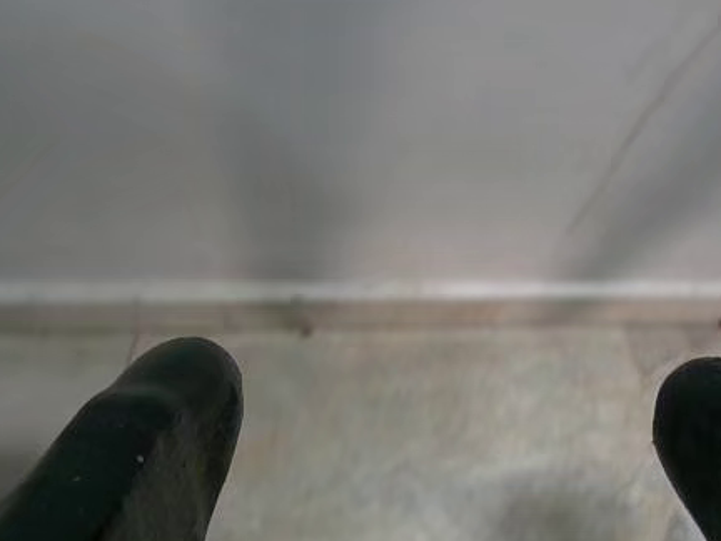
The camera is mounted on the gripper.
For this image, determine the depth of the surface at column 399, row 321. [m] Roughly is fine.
0.76
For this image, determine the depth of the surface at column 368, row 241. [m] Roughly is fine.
0.61
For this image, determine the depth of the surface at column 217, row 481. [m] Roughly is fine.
0.09
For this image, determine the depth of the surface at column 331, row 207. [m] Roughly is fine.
0.55
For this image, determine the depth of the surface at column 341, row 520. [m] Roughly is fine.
0.69
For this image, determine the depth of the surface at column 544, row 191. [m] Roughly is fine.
0.54
